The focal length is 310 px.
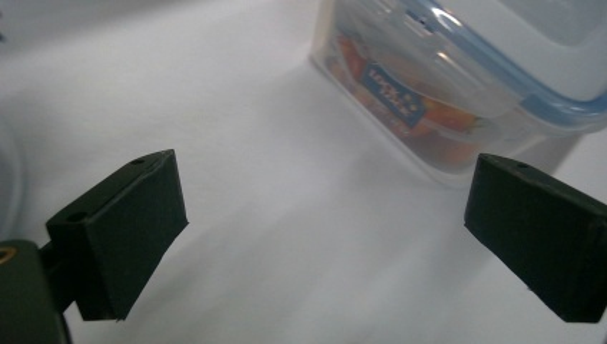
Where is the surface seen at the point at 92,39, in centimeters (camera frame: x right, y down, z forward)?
(-10.6, -6.7, 15.5)

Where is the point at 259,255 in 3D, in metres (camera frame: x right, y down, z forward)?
(-0.016, 0.032, 0.119)

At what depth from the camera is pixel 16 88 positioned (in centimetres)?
13.5

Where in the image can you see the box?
(460,86)

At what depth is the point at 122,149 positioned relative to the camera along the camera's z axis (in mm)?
130

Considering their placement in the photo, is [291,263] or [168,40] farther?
[168,40]

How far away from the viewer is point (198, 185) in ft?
0.420

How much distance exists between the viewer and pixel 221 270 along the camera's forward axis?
11.4 centimetres

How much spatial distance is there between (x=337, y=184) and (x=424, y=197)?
42 mm

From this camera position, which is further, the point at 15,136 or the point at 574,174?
the point at 574,174

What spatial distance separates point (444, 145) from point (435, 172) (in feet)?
0.064

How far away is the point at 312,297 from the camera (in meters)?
0.115

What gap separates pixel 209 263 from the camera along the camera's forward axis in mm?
114

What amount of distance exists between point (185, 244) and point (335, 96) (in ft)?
0.341

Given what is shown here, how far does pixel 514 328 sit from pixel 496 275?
0.020 metres

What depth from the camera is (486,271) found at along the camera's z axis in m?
0.133

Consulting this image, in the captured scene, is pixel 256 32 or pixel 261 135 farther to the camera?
pixel 256 32

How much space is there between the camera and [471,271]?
131 mm
